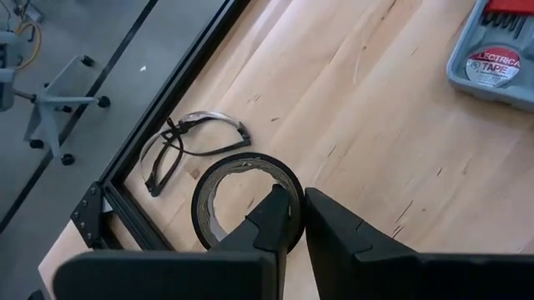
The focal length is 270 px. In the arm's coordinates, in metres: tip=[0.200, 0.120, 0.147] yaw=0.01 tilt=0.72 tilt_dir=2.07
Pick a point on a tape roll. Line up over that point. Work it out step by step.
Tape roll: at (242, 196)
Where the gripper would land: (345, 214)
Offset right in the picture ≈ -0.107 m
Offset up in the picture ≈ 0.022 m
Picture right, in the arm's axes = (cos(yaw), sin(yaw)) = (cos(0.01), sin(0.01)) = (1.000, 0.010)
Picture up, in the arm's axes = (-sin(yaw), cos(yaw)) = (-0.010, 1.000)
Move = offset right × picture right + offset up × picture up = -0.107 × (1.000, 0.010) + 0.022 × (-0.010, 1.000) = (-0.107, 0.021) m
New position = tip + move = (0.200, 0.120) + (-0.107, 0.021) = (0.093, 0.141) m
Distance to move = √((-0.107)² + 0.021²) = 0.109 m
Lined up before moving (within 0.02 m)? 0.109 ≥ 0.02, so no
